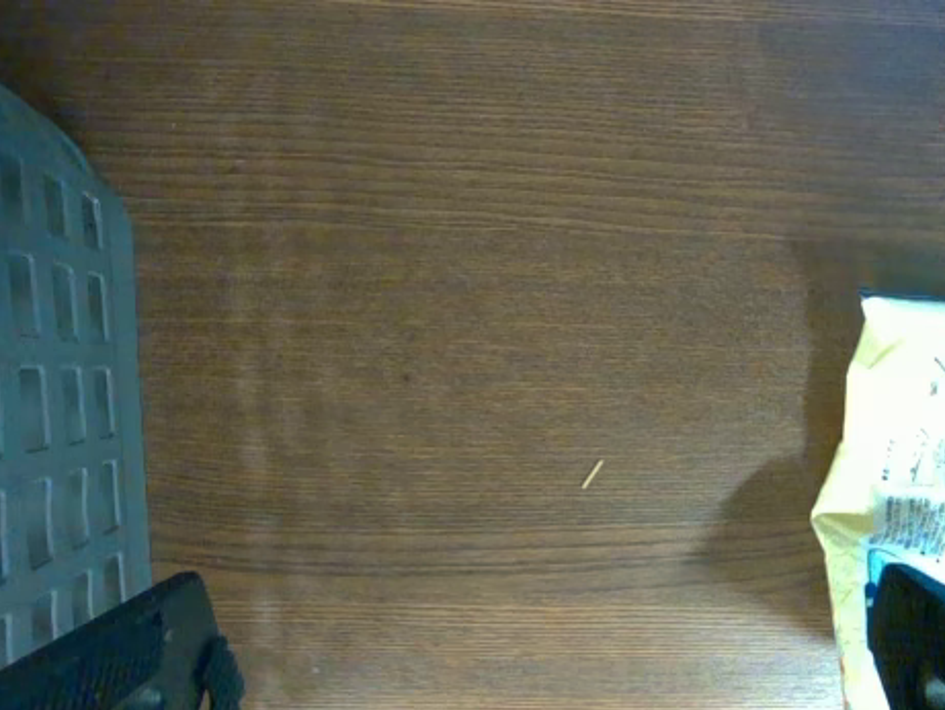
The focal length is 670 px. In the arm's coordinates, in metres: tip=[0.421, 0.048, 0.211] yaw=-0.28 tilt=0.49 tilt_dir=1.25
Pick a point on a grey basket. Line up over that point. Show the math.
Grey basket: at (19, 524)
Where the gripper would land: (533, 456)
Gap right in the picture: about -0.158 m
Gap up in the picture: about -0.012 m
Picture right, in the arm's axes = (cos(yaw), sin(yaw)) = (cos(-0.28), sin(-0.28)) = (0.961, -0.276)
Picture up, in the arm's axes = (-sin(yaw), cos(yaw)) = (0.276, 0.961)
Move = gap right * picture right + gap up * picture up = -0.158 * (0.961, -0.276) + (-0.012) * (0.276, 0.961) = (-0.155, 0.032) m
Target = tip + move = (0.421, 0.048) + (-0.155, 0.032) = (0.266, 0.080) m
Distance to move = sqrt((-0.155)^2 + 0.032^2) = 0.158 m
Lined up before moving (within 0.02 m)? 0.158 >= 0.02, so no
